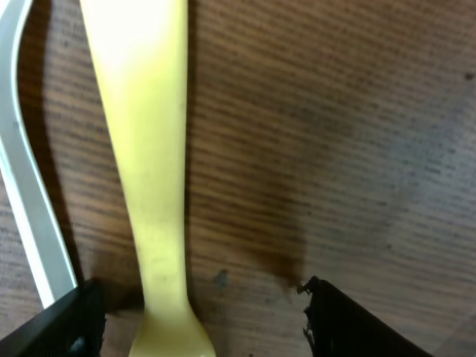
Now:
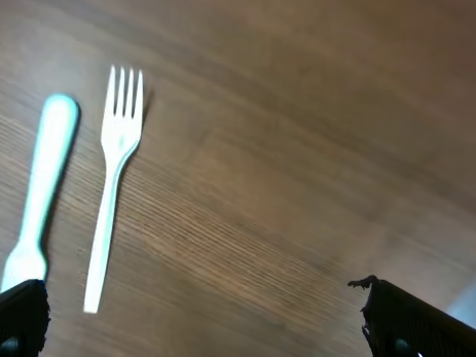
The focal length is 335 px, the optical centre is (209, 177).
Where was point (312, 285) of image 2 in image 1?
[286, 170]
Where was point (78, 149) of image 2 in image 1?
out of view
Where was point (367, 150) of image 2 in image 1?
out of view
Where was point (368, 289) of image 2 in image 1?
on the gripper
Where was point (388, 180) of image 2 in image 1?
out of view
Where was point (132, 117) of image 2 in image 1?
out of view
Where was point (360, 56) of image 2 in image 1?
out of view
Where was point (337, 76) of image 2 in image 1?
out of view
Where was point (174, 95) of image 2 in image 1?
out of view
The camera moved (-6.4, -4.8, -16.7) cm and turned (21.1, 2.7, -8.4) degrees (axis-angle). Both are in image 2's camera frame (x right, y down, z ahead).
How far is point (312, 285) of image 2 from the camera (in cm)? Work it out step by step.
Same point in image 1: (286, 170)
Lens distortion: small
Corrected for the turn = (286, 170) rotated by (-21.1, -2.7, 8.4) degrees = (265, 309)
Disparity in x = 265 - 312 = -47 px
Pixels from centre = 265 - 209 = 56 px
Depth = (focal length · move right - pixels from centre · move ahead) / disparity = (335 · (-6.4) - 56 · (-16.7)) / (-47) = (-2144 - (-935.2)) / (-47) = -1208.8 / (-47) = 25.7 cm
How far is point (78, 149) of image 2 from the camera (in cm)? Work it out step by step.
Same point in image 1: out of view, so can't triangulate
Depth by eye ≈ 23.5 cm
